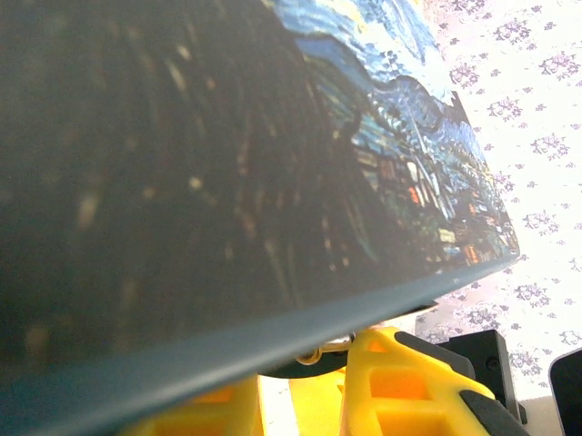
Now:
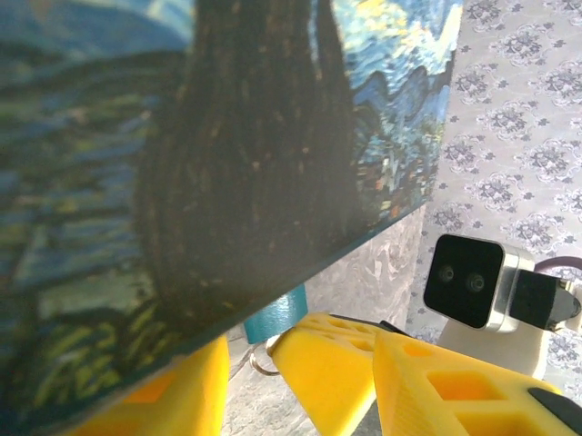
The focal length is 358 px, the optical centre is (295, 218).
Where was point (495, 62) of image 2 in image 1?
[485, 51]
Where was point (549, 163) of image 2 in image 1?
[550, 148]
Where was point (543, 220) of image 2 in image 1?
[549, 208]
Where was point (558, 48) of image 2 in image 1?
[549, 31]
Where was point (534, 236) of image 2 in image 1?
[541, 225]
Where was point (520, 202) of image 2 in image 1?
[524, 191]
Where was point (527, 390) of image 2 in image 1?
on the gripper
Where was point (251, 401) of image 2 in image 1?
hidden
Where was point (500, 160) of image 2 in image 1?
[499, 150]
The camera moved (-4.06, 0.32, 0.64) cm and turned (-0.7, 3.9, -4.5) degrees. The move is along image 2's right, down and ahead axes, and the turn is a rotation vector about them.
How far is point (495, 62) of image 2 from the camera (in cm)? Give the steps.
Same point in image 1: (485, 51)
Lens distortion: small
Corrected for the turn = (485, 51) rotated by (0.7, -3.9, 4.5) degrees = (468, 66)
Disparity in x = 468 - 495 = -27 px
Pixels from centre = 468 - 295 = 173 px
Depth = (focal length * move right - pixels from centre * move ahead) / disparity = (358 * (-4.06) - 173 * 0.64) / (-27) = (-1453.48 - 110.72) / (-27) = -1564.2 / (-27) = 57.9 cm
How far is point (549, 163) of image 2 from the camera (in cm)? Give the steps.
Same point in image 1: (550, 148)
Lens distortion: small
Corrected for the turn = (550, 148) rotated by (0.7, -3.9, 4.5) degrees = (520, 165)
Disparity in x = 520 - 549 = -29 px
Pixels from centre = 520 - 295 = 225 px
Depth = (focal length * move right - pixels from centre * move ahead) / disparity = (358 * (-4.06) - 225 * 0.64) / (-29) = (-1453.48 - 144) / (-29) = -1597.48 / (-29) = 55.1 cm
